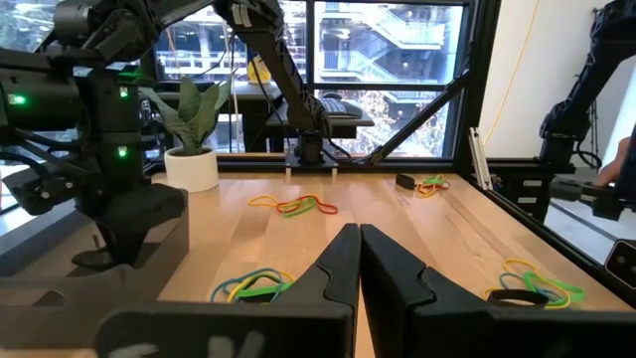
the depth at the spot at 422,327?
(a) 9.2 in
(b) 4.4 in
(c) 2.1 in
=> c
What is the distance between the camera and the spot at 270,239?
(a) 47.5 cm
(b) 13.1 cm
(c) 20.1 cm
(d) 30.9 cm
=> a
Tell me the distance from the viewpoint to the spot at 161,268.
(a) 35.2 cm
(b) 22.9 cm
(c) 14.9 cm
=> a
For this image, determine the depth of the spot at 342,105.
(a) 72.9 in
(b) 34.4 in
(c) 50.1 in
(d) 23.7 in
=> c
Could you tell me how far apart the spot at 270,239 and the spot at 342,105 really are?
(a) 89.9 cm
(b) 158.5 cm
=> a
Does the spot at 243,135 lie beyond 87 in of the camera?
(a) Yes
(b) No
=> b
